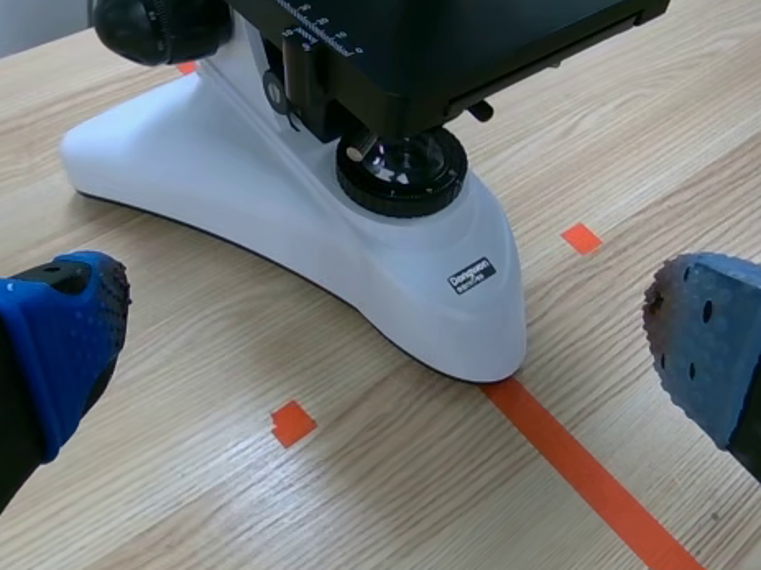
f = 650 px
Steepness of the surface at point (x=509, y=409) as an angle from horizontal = 0 deg
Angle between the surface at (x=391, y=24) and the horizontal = 4 deg
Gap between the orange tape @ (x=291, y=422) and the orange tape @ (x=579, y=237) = 200 millimetres
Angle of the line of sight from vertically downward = 38 deg
